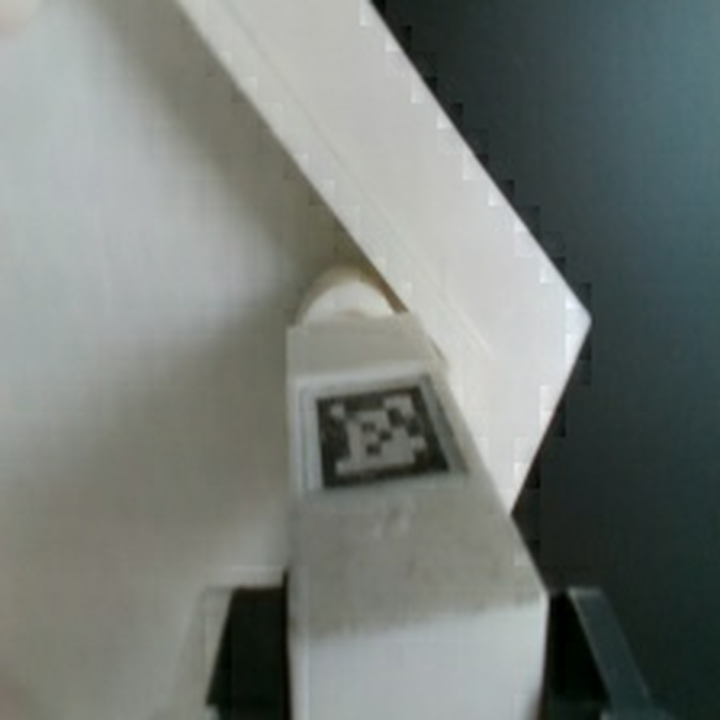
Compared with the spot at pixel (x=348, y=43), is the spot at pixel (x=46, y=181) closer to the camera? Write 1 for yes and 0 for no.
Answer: 0
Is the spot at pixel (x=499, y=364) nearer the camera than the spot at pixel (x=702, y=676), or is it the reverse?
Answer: Closer: the spot at pixel (x=499, y=364)
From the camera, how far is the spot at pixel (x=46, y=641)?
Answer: Looks like 15.3 centimetres.
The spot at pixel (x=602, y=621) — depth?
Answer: It's about 8.0 centimetres away.
